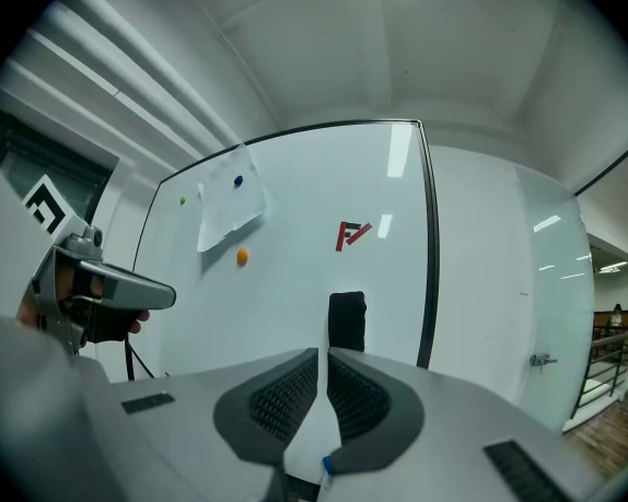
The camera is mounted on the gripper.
In the actual world, pixel column 242, row 273 is how far from pixel column 291, row 270?
Answer:
Close to 121 millimetres.
which of pixel column 406, row 224 and pixel column 291, row 270 does the camera see from farther away
Answer:
Pixel column 291, row 270 is further.
What's the straight distance from pixel column 188, row 314 over to pixel column 315, row 199?
Answer:
Around 447 millimetres, point to point.
From the camera, how far is pixel column 315, row 199?
Answer:
About 338 millimetres from the camera.
How far does the camera sit from pixel column 224, row 306?
Answer:
Its depth is about 339 millimetres.
